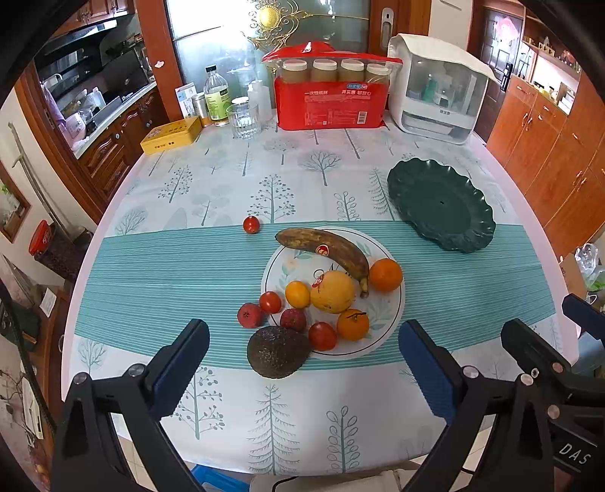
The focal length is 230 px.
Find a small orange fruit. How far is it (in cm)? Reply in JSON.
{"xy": [385, 272], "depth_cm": 29.1}
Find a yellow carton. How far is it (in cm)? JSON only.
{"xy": [177, 134], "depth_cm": 52.2}
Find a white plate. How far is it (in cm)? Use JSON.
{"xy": [288, 265], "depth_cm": 34.0}
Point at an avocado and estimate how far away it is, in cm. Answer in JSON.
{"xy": [278, 351], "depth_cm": 22.7}
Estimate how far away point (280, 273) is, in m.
0.333
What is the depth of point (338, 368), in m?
0.261
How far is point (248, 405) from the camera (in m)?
0.239
